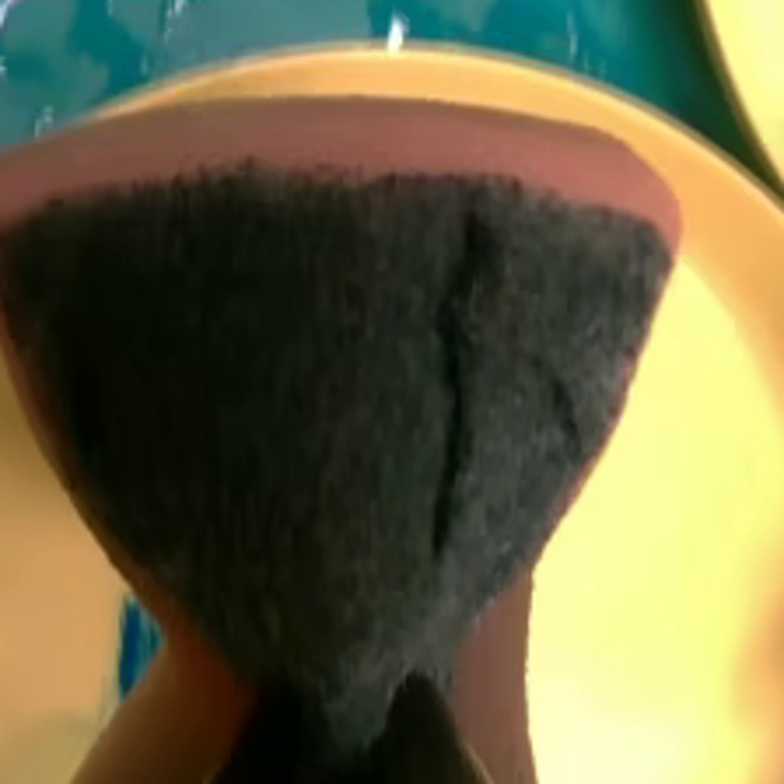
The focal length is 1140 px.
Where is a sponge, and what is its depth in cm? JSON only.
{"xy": [323, 288], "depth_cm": 9.1}
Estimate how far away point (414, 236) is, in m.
0.09
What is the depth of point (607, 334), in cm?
9.8
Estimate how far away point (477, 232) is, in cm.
9.2
